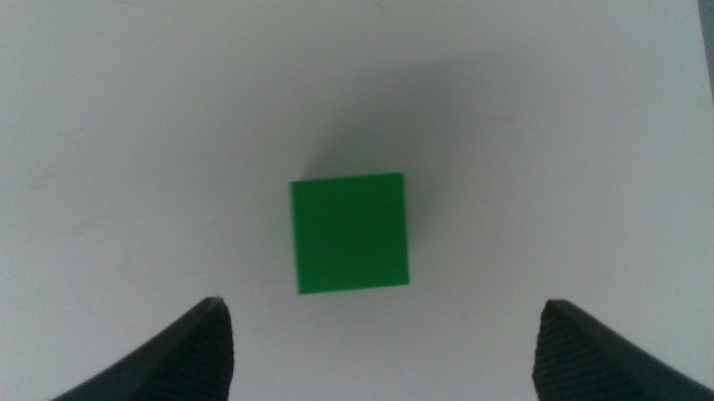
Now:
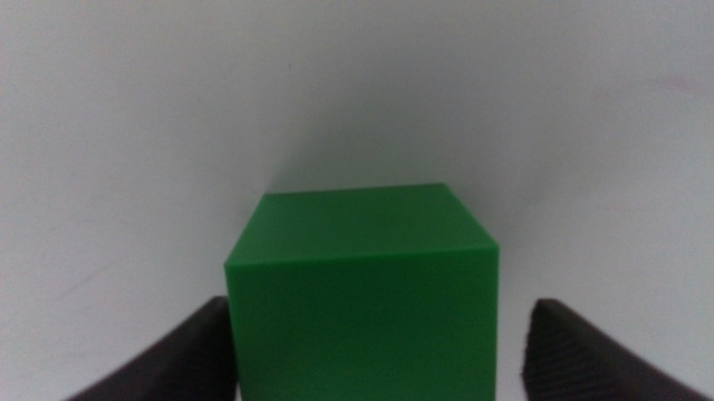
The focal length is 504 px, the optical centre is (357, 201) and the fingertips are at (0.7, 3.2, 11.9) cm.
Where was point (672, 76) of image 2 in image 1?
[504, 115]
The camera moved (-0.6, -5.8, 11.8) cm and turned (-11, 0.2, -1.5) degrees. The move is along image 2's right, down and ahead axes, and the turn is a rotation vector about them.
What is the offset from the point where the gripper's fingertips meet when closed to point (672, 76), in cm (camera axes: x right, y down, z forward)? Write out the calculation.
In image 1: (504, 115)
Lens distortion: small
Without the rotation = (504, 115) rotated by (11, -0.2, 1.5) degrees = (513, 15)
Disparity in x = 513 − 672 = -159 px
Pixels from centre = 513 − 357 = 156 px
Depth = (focal length × move right − pixels from centre × move ahead) ÷ disparity = (504 × (-0.6) − 156 × 11.8) ÷ (-159) = (-302.4 − 1840.8) ÷ (-159) = -2143.2 ÷ (-159) = 13.5 cm
Right of the camera = (x − centre x) × depth ÷ focal length = (672 − 357) × 13.5 ÷ 504 = 8.4 cm
Down from the camera = (y − centre y) × depth ÷ focal length = (76 − 201) × 13.5 ÷ 504 = -3.3 cm
Offset = (right, down, depth) − fingertips = (8.4, -3.3, 13.5) − (0.7, 3.2, 11.9) = (7.7, -6.5, 1.6) cm
Would closing now pinch that exact spot? no
